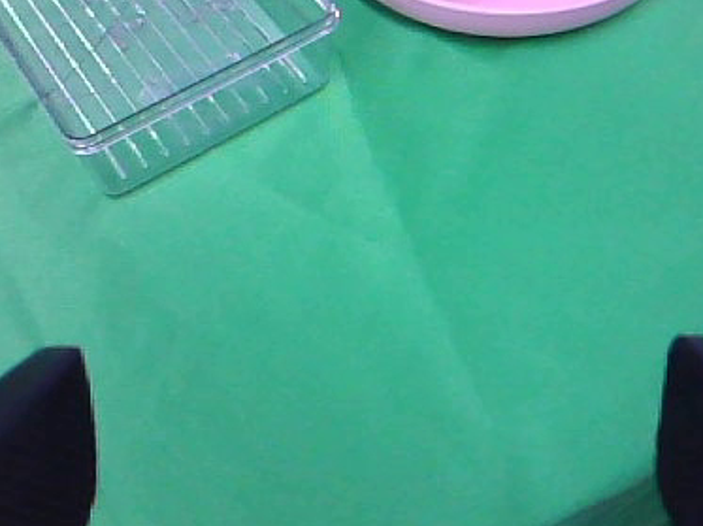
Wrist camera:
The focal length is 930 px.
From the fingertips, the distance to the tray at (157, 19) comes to 40.0 cm.
